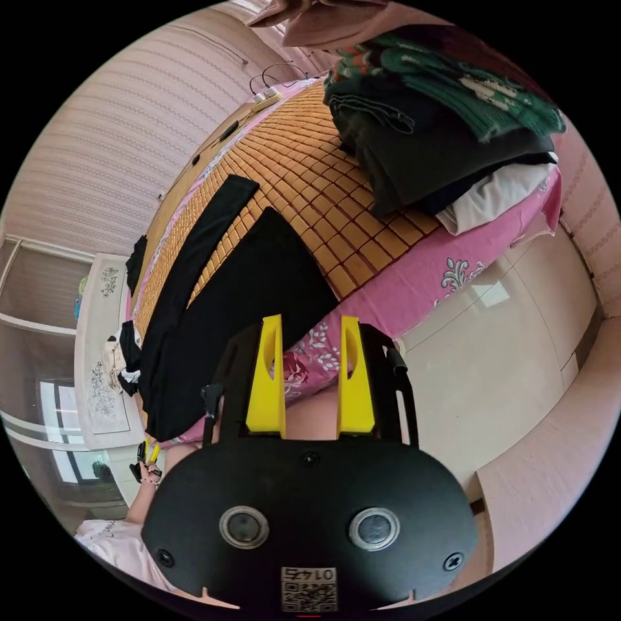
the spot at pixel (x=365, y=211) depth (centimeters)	20.0
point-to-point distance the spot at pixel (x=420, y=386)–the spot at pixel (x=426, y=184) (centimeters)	67.0
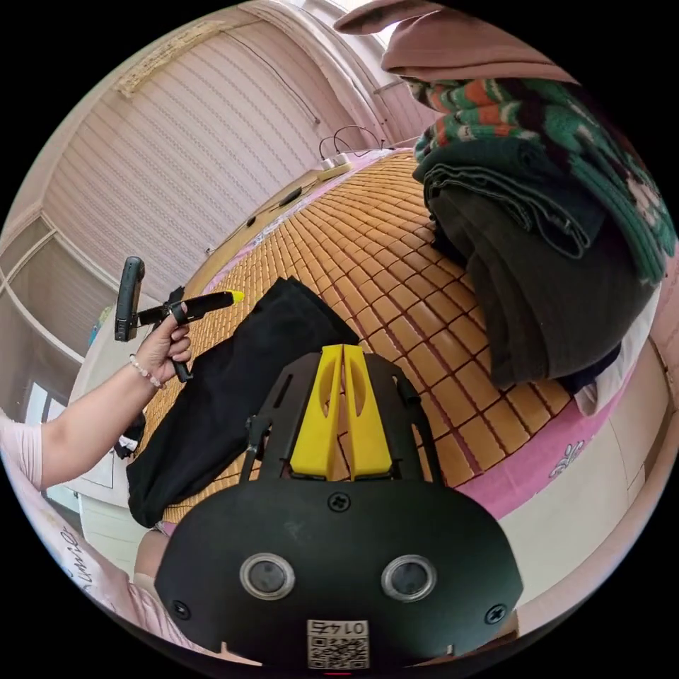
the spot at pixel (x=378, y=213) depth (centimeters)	32.7
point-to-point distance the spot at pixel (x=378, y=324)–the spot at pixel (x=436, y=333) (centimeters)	6.1
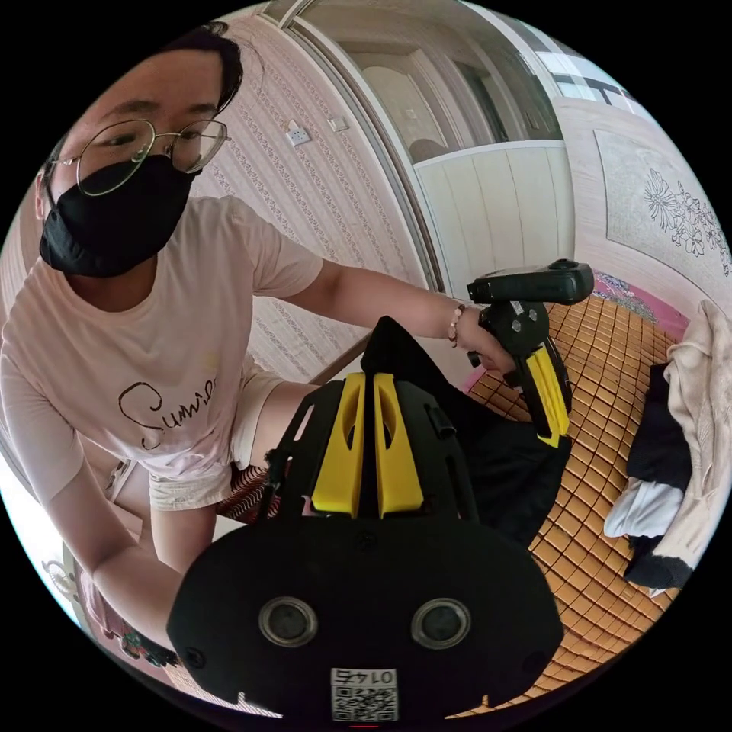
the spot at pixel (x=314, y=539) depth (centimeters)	4.3
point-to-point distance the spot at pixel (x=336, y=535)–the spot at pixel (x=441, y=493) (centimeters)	3.5
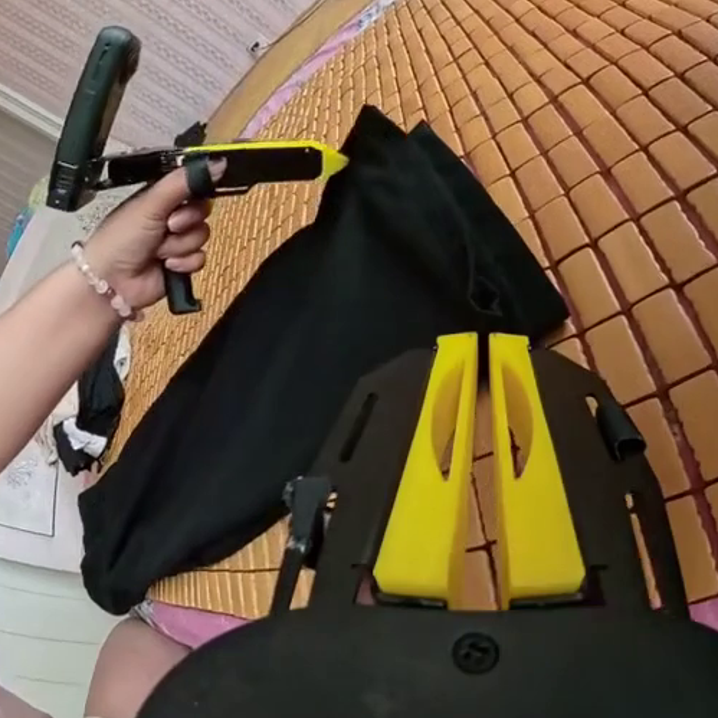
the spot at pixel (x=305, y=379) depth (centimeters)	29.4
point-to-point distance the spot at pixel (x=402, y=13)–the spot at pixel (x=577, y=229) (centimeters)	55.2
